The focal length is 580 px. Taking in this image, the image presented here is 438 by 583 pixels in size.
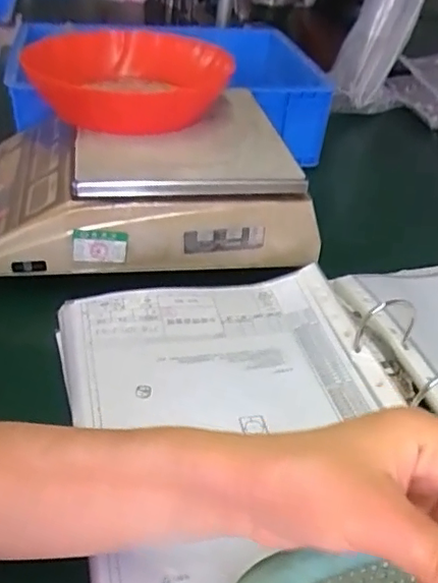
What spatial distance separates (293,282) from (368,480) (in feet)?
1.108

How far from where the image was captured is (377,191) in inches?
39.22

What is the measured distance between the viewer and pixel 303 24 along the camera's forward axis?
1.211m

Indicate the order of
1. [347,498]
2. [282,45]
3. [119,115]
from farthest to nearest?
[282,45], [119,115], [347,498]

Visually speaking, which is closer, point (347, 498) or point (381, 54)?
point (347, 498)

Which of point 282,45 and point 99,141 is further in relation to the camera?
point 282,45

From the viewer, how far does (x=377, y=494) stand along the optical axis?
203 millimetres

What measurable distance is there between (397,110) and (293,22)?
0.391m

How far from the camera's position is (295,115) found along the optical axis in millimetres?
741

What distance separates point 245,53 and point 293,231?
0.430 m

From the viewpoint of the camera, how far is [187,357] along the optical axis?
45.2 centimetres

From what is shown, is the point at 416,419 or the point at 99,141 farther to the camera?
the point at 99,141

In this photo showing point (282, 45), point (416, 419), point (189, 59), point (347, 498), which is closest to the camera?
point (347, 498)

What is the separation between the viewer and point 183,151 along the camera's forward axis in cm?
54.0

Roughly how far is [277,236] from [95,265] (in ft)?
0.554

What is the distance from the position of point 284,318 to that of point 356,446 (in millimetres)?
284

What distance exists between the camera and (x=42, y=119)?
64.2cm

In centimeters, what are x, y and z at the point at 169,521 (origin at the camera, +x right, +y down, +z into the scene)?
(-2.2, 10.1, 24.8)

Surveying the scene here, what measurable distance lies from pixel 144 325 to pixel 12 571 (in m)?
0.207

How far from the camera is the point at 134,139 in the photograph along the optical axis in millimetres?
552

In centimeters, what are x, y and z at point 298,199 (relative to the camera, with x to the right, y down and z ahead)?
(7.1, -8.1, 53.0)

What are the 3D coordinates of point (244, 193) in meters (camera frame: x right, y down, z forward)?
(0.022, -0.084, 0.515)

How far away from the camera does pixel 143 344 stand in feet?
1.500
